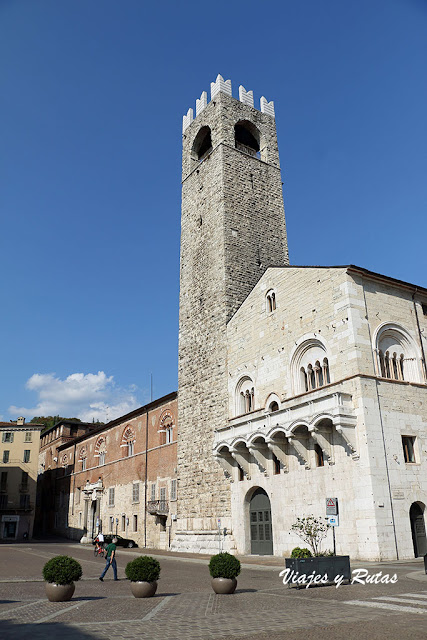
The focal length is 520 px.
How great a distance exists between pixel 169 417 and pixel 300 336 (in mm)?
15875

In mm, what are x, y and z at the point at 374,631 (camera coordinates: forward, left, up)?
(8195, -2552, -4938)

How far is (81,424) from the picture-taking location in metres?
69.8

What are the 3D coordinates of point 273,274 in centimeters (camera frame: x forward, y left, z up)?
(2766, -321, 243)

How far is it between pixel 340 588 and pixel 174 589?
4.61 m

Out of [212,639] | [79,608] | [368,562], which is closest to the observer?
[212,639]

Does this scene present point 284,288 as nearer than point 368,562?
No

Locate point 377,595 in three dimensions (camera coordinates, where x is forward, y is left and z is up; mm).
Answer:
(11875, -3767, -6328)

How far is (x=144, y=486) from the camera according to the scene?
39062 millimetres

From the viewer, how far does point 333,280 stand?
23.3 metres

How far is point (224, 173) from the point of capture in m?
34.0

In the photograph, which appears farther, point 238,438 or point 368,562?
point 238,438

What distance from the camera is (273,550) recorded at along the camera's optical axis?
24.1 m

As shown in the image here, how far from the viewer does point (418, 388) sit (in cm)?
2248

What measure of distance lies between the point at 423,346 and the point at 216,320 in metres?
12.2

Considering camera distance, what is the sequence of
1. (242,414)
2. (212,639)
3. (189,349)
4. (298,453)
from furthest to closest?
(189,349) → (242,414) → (298,453) → (212,639)

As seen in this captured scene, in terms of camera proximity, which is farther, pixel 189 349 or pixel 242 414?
pixel 189 349

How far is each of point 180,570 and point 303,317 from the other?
484 inches

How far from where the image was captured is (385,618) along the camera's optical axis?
9.20 meters

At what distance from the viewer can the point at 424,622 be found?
8789mm

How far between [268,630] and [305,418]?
13.5 meters

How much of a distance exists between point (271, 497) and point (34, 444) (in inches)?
1654

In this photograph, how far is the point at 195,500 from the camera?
30.1 m
